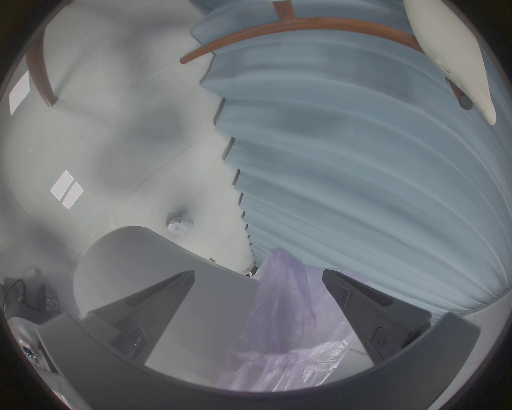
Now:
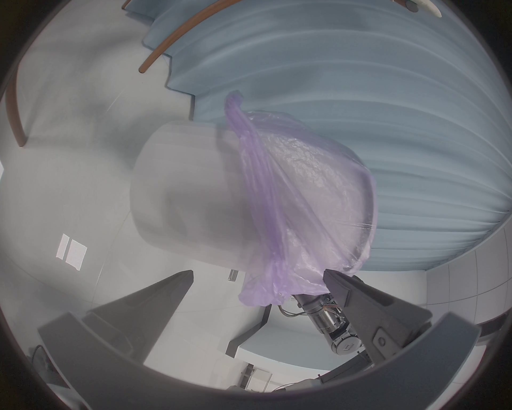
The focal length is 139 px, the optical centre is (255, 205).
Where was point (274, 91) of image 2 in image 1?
[294, 127]
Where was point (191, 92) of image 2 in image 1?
[223, 95]
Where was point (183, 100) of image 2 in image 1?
[213, 100]
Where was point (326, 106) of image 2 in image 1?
[336, 158]
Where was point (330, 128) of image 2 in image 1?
[335, 176]
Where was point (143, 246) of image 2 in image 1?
[137, 222]
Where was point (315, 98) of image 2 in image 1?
[328, 150]
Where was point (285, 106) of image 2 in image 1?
[300, 145]
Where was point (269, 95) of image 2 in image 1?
[289, 130]
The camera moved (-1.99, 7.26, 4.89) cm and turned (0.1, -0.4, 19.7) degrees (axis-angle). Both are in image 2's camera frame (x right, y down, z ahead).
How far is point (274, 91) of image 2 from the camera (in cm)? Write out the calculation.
Match in image 1: (294, 127)
Lens distortion: too large to triangulate
Depth ≈ 34.1 cm
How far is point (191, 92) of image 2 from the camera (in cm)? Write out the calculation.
Match in image 1: (223, 95)
Lens distortion: too large to triangulate
Depth ≈ 43.0 cm
